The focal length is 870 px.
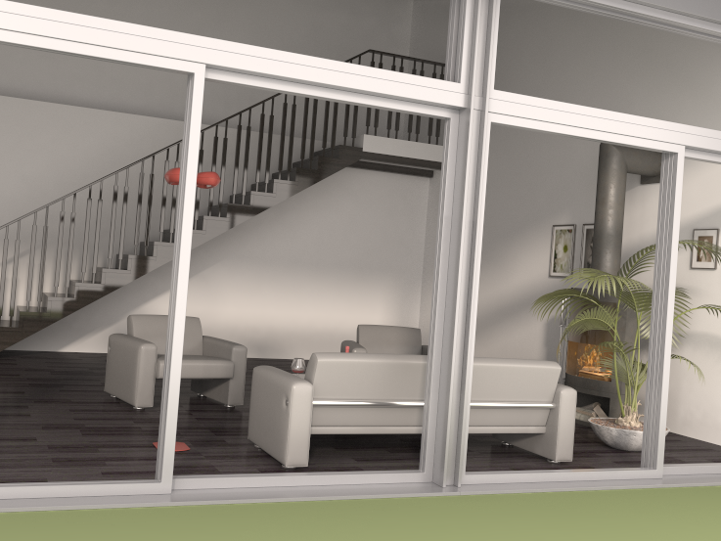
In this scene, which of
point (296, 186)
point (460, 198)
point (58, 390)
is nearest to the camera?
point (460, 198)

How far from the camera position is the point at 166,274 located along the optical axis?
11087 mm

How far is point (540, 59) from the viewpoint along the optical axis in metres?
10.2

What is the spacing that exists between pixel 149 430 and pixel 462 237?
8.83ft

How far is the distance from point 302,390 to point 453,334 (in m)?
0.97

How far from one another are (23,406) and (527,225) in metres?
5.93

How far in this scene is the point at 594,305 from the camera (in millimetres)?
7130

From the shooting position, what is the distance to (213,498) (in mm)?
4401

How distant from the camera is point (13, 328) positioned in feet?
31.0

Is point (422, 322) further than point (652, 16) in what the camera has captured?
Yes

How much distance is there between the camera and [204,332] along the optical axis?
1130 centimetres

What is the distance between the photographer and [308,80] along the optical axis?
4651mm

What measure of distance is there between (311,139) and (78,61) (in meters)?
3.44

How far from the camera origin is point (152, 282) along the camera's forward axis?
11015 millimetres

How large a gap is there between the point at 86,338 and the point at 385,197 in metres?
4.45

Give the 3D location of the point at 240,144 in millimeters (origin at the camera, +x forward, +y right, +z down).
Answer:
(10408, -1446, -1517)

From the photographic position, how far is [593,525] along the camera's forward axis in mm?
4486

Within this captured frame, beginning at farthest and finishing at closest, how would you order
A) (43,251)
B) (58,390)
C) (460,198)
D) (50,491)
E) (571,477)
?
1. (43,251)
2. (58,390)
3. (571,477)
4. (460,198)
5. (50,491)

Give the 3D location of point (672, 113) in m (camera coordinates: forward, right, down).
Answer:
(8.09, 2.93, -1.47)

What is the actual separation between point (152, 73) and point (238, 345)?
5979 millimetres

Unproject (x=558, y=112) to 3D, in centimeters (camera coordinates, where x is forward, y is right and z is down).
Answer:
(529, 121, -97)

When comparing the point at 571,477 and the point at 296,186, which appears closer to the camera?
the point at 571,477

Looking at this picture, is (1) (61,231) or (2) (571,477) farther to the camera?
(1) (61,231)
